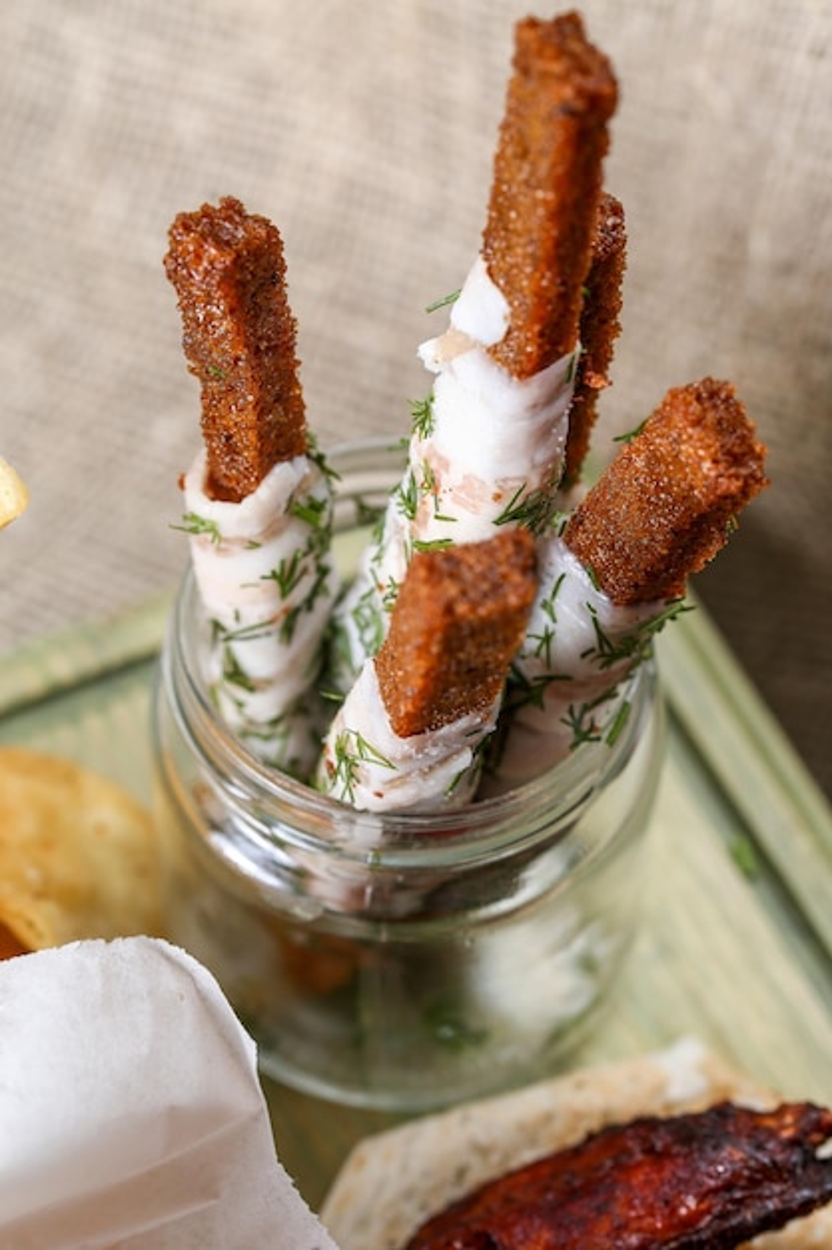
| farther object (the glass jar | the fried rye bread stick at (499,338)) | the glass jar |
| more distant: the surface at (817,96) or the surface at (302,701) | the surface at (817,96) |
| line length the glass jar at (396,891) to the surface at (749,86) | 0.23 meters |
